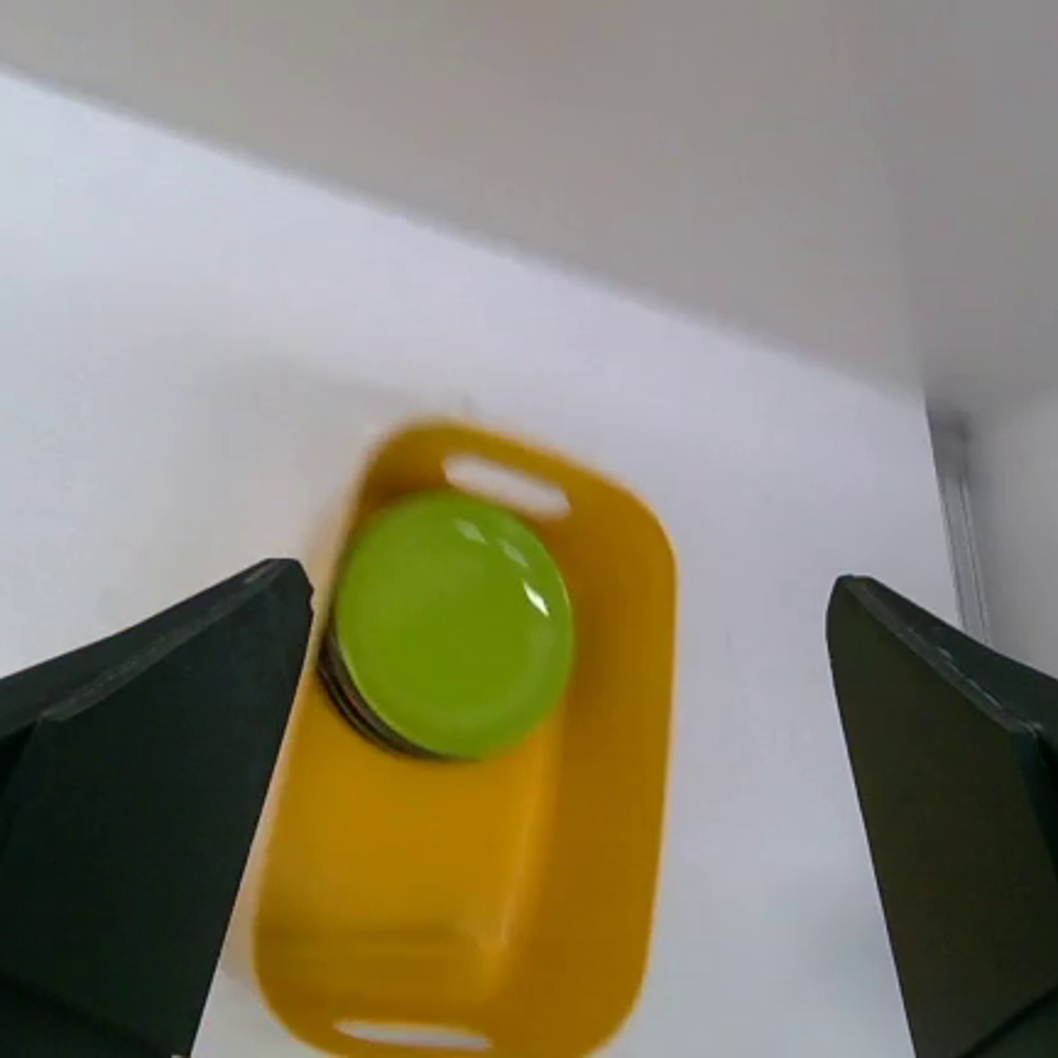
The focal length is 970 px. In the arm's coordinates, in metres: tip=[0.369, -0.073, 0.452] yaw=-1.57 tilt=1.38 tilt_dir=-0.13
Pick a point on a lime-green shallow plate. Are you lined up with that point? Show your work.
Lime-green shallow plate: at (451, 598)
Where the gripper would land, going straight down: (103, 827)
Error right in the image ≈ 0.148 m
Error up in the image ≈ 0.133 m
Image right, in the arm's axes = (cos(yaw), sin(yaw)) = (cos(-1.57), sin(-1.57)) = (0.001, -1.000)
Image up, in the arm's axes = (-sin(yaw), cos(yaw)) = (1.000, 0.001)
Move = error right × image right + error up × image up = 0.148 × (0.001, -1.000) + 0.133 × (1.000, 0.001) = (0.133, -0.148) m
Goal = tip + move = (0.369, -0.073) + (0.133, -0.148) = (0.502, -0.221) m
Length of the move = √(0.133² + (-0.148)²) = 0.199 m
Lined up (within 0.02 m)? 0.199 ≥ 0.02, so no
